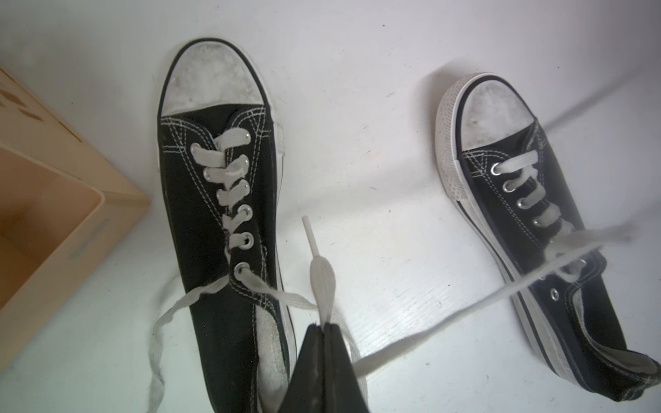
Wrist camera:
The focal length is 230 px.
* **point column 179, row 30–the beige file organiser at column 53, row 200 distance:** 16 cm
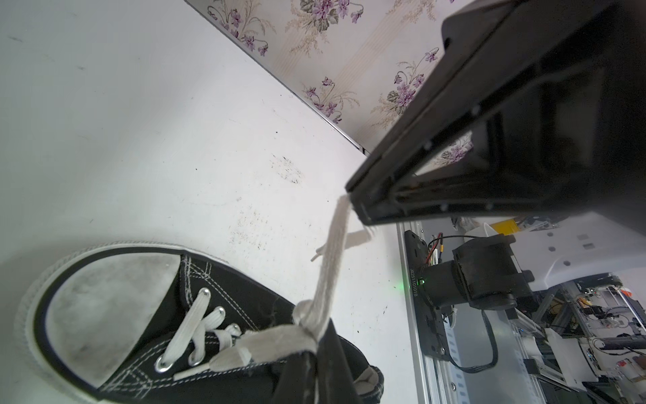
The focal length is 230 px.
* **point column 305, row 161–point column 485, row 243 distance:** 29 cm
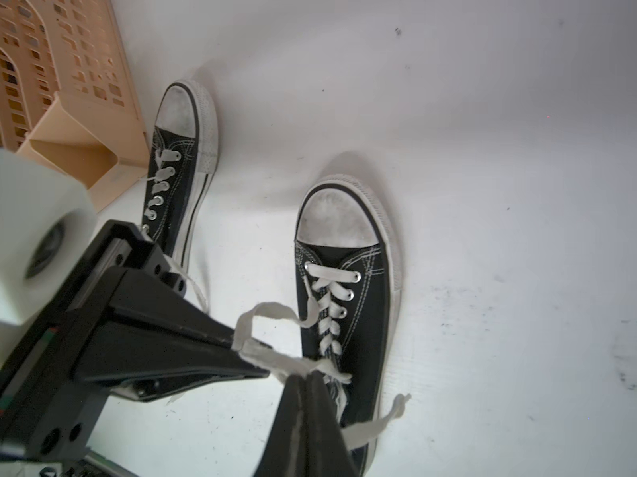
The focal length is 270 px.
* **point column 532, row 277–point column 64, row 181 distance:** 27 cm
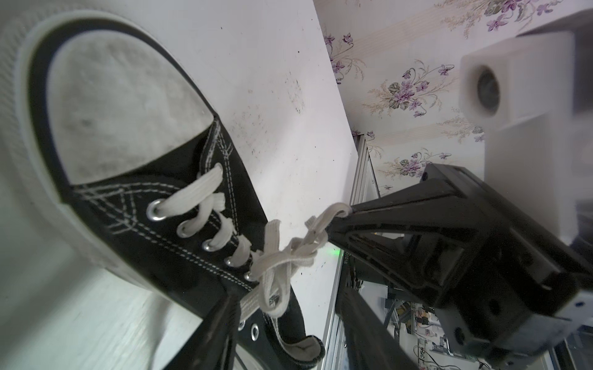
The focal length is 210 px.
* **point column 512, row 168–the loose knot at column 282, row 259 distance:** 13 cm
